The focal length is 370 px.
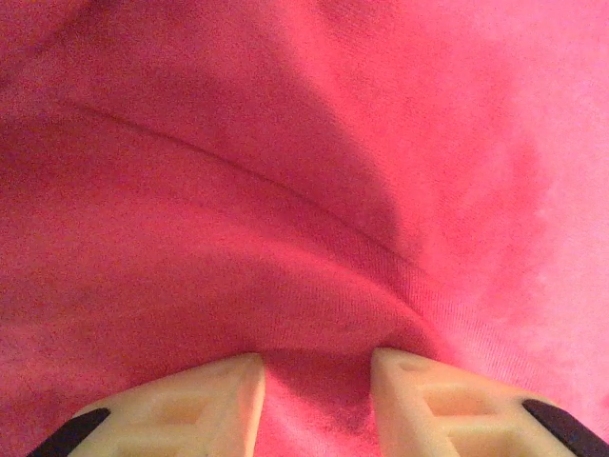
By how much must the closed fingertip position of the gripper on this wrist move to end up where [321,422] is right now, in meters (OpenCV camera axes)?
(0.002, 0.016, 0.002)

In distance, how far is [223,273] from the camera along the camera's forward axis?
8.1 centimetres

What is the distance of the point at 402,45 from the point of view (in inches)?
3.05

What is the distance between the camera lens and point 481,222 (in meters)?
0.087

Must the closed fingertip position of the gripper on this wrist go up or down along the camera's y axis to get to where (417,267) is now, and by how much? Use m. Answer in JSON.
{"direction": "up", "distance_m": 0.025}

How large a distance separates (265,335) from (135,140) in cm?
5.1

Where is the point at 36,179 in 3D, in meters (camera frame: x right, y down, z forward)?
(-0.055, -0.010, 0.074)

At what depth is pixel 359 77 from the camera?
7.8 centimetres

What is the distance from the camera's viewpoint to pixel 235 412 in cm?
6.8

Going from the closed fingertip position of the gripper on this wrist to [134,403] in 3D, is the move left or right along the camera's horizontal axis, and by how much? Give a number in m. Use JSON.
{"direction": "left", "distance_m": 0.033}

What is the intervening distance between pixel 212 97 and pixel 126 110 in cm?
1.8

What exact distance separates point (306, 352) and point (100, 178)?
0.060 meters

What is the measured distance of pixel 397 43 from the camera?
0.077 m

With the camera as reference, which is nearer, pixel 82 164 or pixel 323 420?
pixel 82 164

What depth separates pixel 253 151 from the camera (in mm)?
79

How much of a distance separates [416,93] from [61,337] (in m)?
0.093

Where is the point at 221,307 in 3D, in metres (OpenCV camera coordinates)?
(-0.019, 0.018, 0.083)

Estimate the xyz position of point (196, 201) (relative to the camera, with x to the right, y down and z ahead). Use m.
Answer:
(-0.024, -0.006, 0.081)

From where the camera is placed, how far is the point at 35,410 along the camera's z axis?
3.22 inches

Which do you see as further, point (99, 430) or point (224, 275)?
point (224, 275)

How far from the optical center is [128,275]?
0.253 ft

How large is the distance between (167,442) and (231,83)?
6.5 cm

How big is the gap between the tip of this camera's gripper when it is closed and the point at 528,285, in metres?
0.058

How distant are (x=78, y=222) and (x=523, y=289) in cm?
10.5
